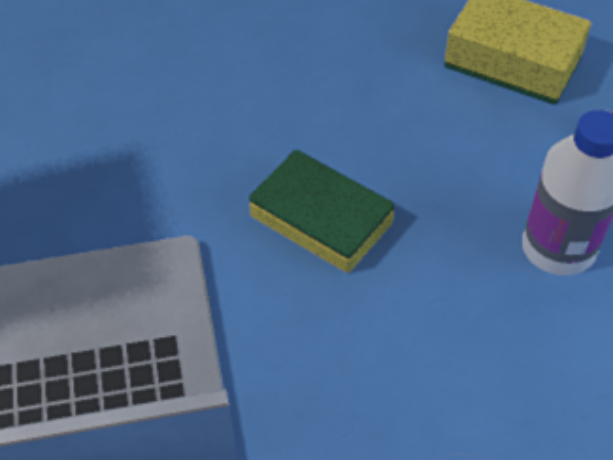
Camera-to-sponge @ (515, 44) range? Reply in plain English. The sponge @ (515, 44) is at a depth of 806 millimetres.
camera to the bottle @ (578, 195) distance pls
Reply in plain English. The z-distance from the camera to the bottle @ (578, 195) is 647 millimetres.
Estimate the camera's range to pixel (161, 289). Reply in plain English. The distance from the camera to pixel (161, 289) is 696 millimetres.
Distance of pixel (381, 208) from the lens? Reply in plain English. The z-distance from the camera to pixel (381, 208) is 724 millimetres.
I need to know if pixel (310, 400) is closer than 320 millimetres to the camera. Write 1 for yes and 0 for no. 0
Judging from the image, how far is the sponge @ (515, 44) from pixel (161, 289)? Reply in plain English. The real-world distance between the sponge @ (515, 44) and pixel (161, 289) is approximately 353 millimetres.
